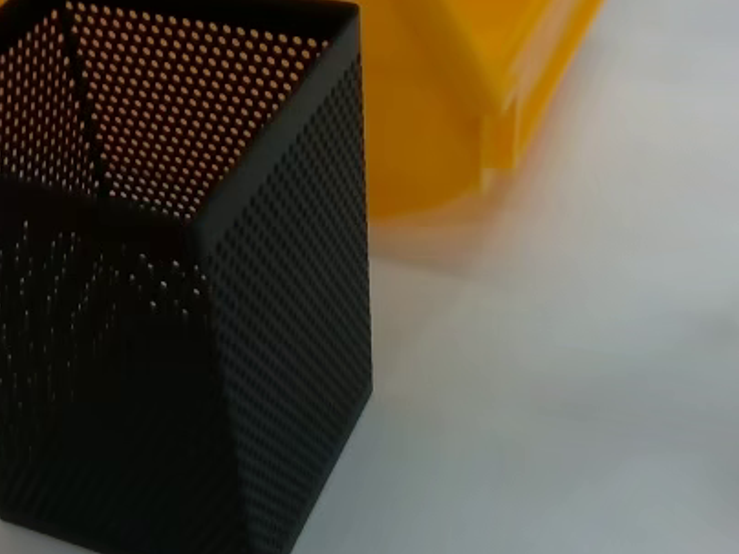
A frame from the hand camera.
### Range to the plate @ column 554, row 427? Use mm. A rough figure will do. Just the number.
No plate visible.

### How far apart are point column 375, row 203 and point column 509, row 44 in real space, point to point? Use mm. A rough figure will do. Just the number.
63

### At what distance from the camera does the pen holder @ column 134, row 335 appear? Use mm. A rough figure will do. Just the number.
194

